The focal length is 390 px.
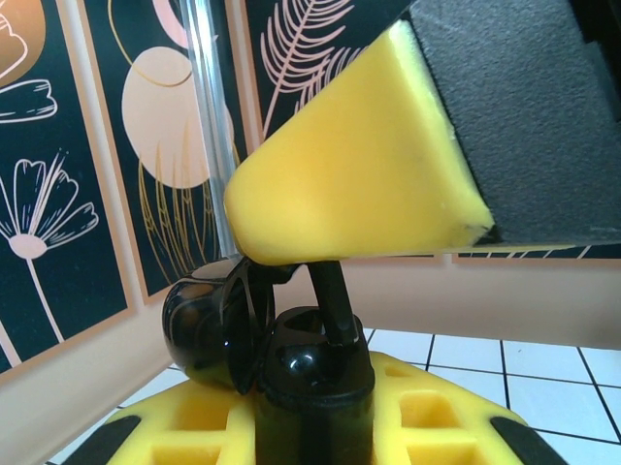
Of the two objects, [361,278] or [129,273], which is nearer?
[129,273]

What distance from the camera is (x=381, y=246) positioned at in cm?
5.6

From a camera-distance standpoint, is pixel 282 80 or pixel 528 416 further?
pixel 282 80

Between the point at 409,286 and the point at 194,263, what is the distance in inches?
16.14

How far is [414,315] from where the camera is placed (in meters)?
0.71

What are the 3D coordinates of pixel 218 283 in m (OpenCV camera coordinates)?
(-0.016, 0.009, 0.069)

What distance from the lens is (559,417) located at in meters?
0.42

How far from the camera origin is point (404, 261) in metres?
0.70

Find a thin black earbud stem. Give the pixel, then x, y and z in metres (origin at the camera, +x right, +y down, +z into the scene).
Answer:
(332, 301), at (0.005, 0.013, 0.074)

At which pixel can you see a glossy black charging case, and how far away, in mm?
(310,383), 62 mm

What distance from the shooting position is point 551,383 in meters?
0.48

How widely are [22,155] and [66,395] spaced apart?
0.32 m

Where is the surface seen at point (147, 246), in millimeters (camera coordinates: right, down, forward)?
(-268, 20, 637)

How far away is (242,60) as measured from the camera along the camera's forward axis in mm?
731

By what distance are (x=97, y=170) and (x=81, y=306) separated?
195 mm

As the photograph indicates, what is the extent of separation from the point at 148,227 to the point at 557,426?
62.4cm

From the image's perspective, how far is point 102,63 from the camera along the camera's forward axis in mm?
563

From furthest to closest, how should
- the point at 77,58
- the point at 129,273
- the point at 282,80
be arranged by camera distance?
the point at 282,80 → the point at 129,273 → the point at 77,58

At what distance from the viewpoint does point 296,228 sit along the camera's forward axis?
0.197 ft
